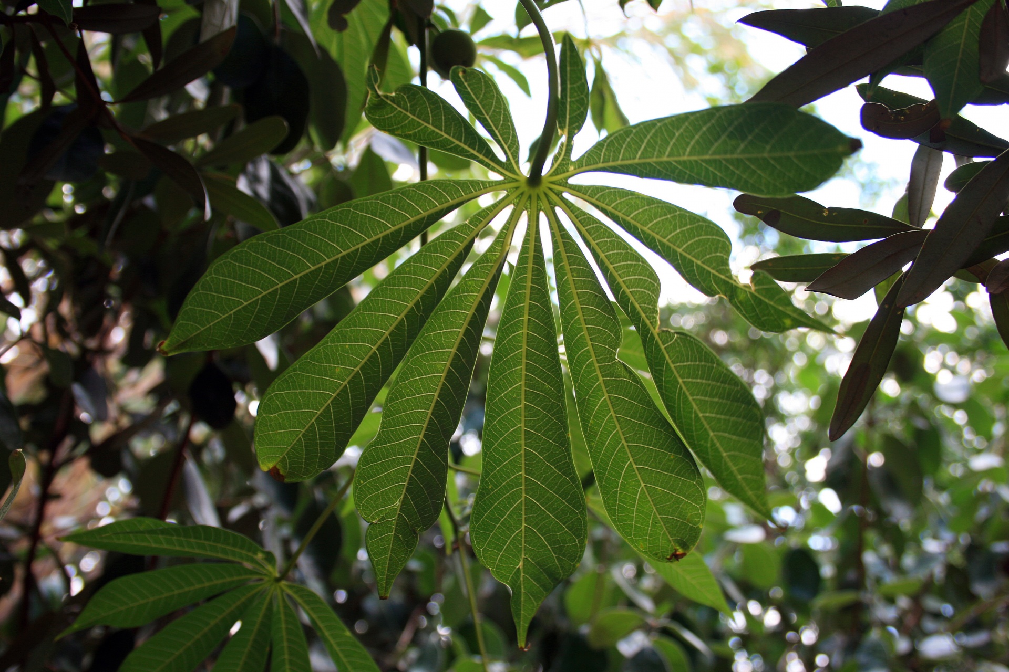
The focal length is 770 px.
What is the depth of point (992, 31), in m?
0.263
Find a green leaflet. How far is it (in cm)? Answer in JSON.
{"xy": [528, 451], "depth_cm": 31.6}
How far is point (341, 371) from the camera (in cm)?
30.5
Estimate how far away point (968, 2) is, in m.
0.268
